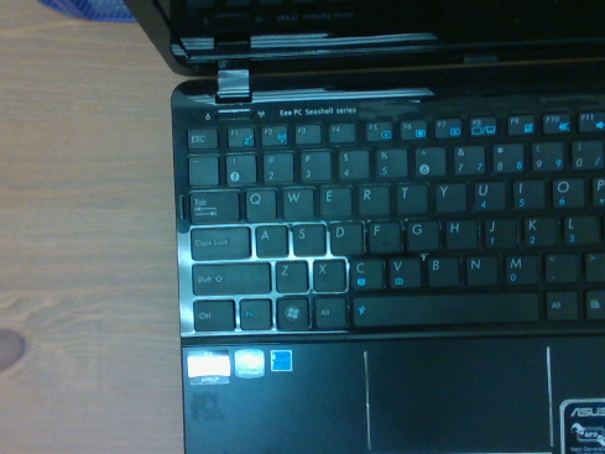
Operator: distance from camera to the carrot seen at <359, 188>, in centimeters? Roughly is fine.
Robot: no carrot in this image
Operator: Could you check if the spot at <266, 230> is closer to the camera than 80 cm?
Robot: yes
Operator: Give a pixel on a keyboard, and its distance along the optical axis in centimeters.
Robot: <436, 220>, 35 cm
